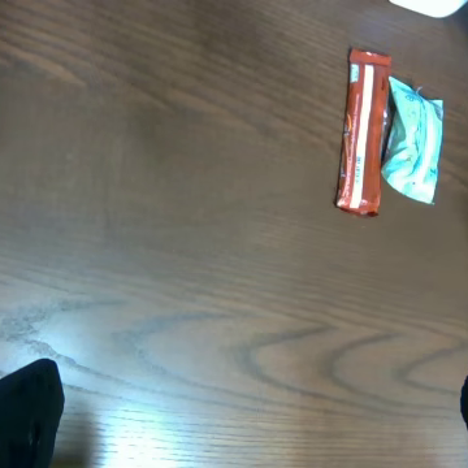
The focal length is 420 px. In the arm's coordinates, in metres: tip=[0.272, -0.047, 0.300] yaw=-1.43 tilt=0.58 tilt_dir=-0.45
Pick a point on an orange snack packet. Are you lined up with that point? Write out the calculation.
Orange snack packet: at (358, 193)
Spot straight below the gripper: (142, 275)
Error right in the picture ≈ 0.216 m
Error up in the picture ≈ 0.084 m
Picture right, in the arm's axes = (cos(yaw), sin(yaw)) = (cos(-1.43), sin(-1.43)) = (0.140, -0.990)
Picture up, in the arm's axes = (-sin(yaw), cos(yaw)) = (0.990, 0.140)
Move = error right × picture right + error up × picture up = 0.216 × (0.140, -0.990) + 0.084 × (0.990, 0.140) = (0.113, -0.202) m
Goal = tip + move = (0.272, -0.047) + (0.113, -0.202) = (0.385, -0.249) m
Distance to move = √(0.113² + (-0.202)²) = 0.231 m
Lined up (within 0.02 m)? 0.231 ≥ 0.02, so no
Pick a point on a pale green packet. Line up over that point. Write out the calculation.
Pale green packet: at (414, 144)
Spot straight below the gripper: (142, 275)
Error right in the picture ≈ 0.273 m
Error up in the picture ≈ 0.136 m
Picture right, in the arm's axes = (cos(yaw), sin(yaw)) = (cos(-1.43), sin(-1.43)) = (0.140, -0.990)
Picture up, in the arm's axes = (-sin(yaw), cos(yaw)) = (0.990, 0.140)
Move = error right × picture right + error up × picture up = 0.273 × (0.140, -0.990) + 0.136 × (0.990, 0.140) = (0.173, -0.251) m
Goal = tip + move = (0.272, -0.047) + (0.173, -0.251) = (0.445, -0.298) m
Distance to move = √(0.173² + (-0.251)²) = 0.305 m
Lined up already (within 0.02 m)? 0.305 ≥ 0.02, so no
